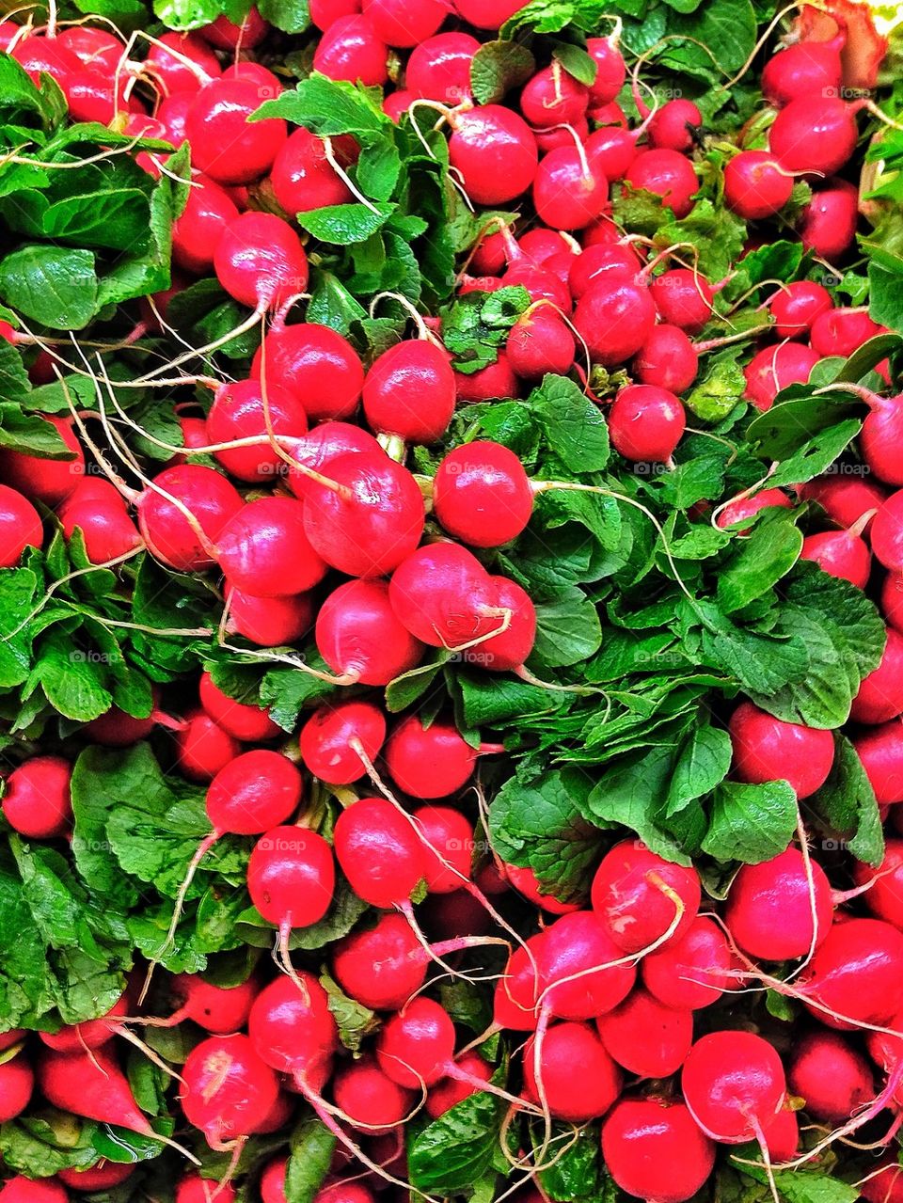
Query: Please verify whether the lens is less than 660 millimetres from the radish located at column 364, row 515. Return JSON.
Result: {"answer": true}
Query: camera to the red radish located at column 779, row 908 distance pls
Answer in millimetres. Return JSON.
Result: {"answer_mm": 321}
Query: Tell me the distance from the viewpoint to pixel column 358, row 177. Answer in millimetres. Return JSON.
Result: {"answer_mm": 370}
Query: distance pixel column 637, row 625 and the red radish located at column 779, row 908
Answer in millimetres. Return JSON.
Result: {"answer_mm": 87}
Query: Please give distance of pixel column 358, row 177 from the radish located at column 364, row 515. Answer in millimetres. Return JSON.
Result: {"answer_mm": 129}
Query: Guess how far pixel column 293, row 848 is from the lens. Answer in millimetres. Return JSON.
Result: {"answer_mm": 331}
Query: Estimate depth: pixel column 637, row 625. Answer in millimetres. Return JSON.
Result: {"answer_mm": 349}
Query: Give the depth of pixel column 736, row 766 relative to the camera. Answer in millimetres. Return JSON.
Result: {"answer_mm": 335}
